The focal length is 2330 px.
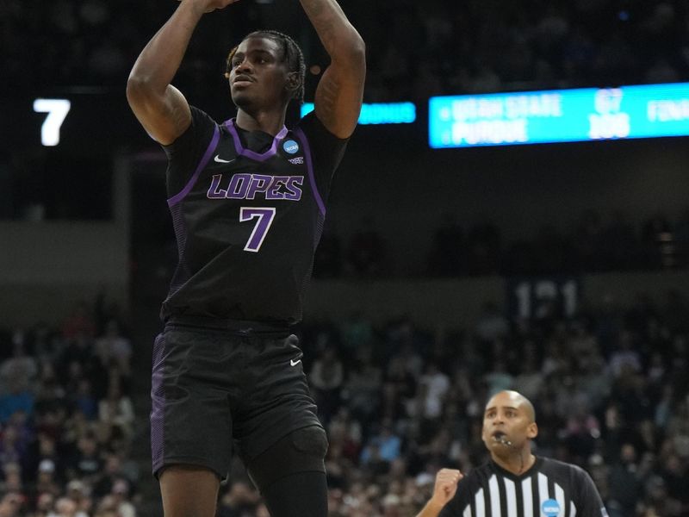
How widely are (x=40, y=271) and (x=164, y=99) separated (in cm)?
3032

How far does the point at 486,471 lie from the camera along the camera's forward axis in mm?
11852

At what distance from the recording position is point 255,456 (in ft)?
21.8

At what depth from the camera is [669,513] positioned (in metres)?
23.3

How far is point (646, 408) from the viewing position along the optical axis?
88.8 feet

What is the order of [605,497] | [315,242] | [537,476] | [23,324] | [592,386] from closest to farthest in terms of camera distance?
[315,242], [537,476], [605,497], [592,386], [23,324]

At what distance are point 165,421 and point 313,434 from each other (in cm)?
43

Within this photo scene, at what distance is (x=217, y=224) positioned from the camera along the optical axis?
677 centimetres

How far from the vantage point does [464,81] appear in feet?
100

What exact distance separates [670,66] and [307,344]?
21.8ft

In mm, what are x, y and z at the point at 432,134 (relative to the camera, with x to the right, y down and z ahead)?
(1122, -1571, 29594)

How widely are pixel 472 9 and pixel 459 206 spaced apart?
4739mm

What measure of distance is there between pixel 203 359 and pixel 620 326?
25.4 meters

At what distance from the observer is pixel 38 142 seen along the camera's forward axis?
97.3 ft

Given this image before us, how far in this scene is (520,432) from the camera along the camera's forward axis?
458 inches

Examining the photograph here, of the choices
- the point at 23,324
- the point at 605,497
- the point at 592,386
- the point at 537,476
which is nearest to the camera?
the point at 537,476

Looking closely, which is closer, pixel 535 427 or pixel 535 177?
pixel 535 427

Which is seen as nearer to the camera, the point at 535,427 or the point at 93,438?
the point at 535,427

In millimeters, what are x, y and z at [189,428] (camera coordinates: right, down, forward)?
(-431, 474, 6488)

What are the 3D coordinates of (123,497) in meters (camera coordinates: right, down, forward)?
(-2.33, 2.53, 24.59)

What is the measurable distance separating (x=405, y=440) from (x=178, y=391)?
830 inches

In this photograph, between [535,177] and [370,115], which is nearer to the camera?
[370,115]

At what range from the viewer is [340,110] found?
7.14 meters
